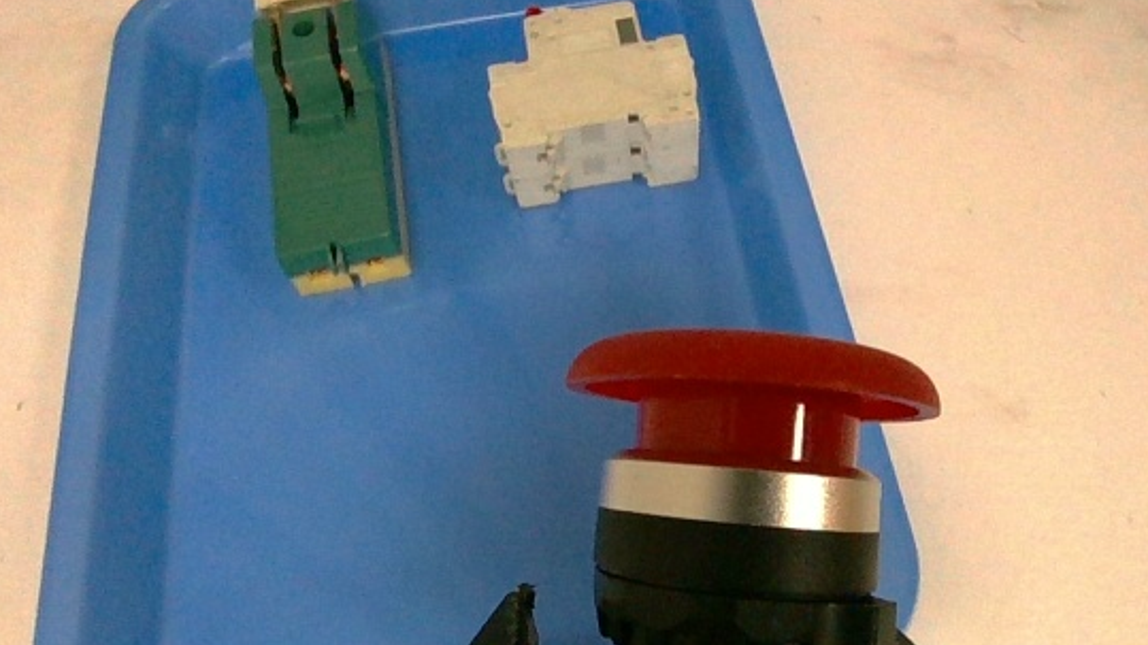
Give the 3D distance separating the green-topped beige block @ (324,154) and the blue tray @ (352,535). (Unit: centimeters) Digits only.
=> 14.1
What distance separates the blue tray @ (352,535) from the camera in centimeters? Digits only.
=> 28.6
Width of the white blocky component @ (591,113) please. (Unit: centimeters) Digits only.
=> 7.4
